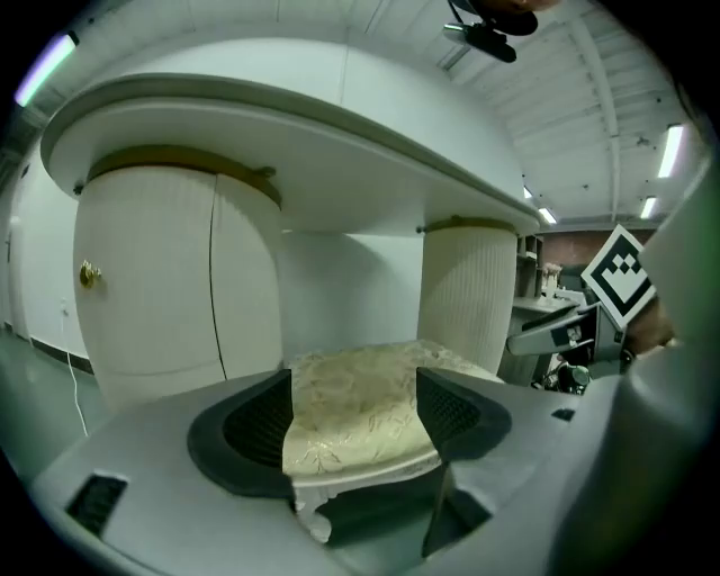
Prompt: Is the point at (311,375) located more distant from the camera compared to the point at (270,158)?
Response: yep

Prompt: The point at (270,388) and the point at (261,324): which one is nearer to the camera?
Response: point at (270,388)

Prompt: From the camera's viewpoint, is the cushion closer in than the point at (428,386)?
Response: nope

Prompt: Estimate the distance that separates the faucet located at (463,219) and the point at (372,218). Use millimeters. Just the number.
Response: no faucet visible

